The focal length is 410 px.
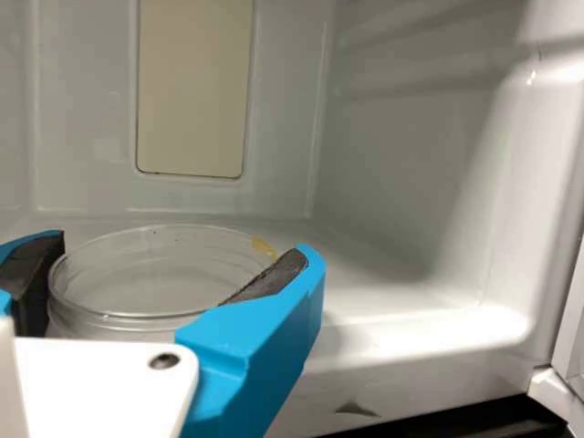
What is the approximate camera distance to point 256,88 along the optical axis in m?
0.409

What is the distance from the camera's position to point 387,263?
30.4cm

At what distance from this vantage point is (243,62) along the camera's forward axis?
0.397 metres

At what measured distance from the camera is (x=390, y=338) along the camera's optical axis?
0.616 feet

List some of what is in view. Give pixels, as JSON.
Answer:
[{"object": "round glass dish", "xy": [156, 275]}]

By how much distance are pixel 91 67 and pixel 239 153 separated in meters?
0.148

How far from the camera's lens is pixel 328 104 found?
424 millimetres

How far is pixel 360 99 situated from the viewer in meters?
0.367

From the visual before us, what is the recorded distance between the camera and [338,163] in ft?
1.335

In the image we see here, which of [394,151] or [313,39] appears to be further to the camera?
[313,39]

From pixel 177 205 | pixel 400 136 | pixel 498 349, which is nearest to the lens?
pixel 498 349

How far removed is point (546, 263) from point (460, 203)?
0.211 ft

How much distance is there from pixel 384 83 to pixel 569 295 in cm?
20.5

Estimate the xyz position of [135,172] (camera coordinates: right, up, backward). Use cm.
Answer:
(-14.5, 4.3, -38.2)

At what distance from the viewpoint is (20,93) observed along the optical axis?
33.1 centimetres

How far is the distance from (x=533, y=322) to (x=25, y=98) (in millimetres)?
391

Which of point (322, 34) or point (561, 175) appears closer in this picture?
point (561, 175)

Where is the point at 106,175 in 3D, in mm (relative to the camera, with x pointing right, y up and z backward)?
(-168, 39, -374)
